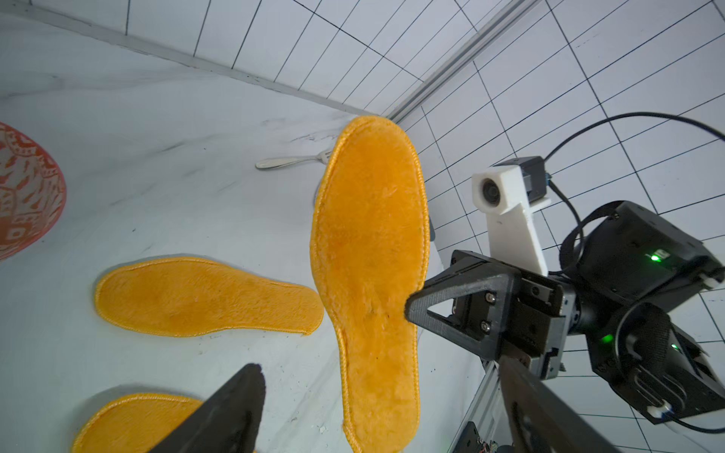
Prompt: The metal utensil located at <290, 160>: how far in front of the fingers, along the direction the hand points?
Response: about 0.385 m

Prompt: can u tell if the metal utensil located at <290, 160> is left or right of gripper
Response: left

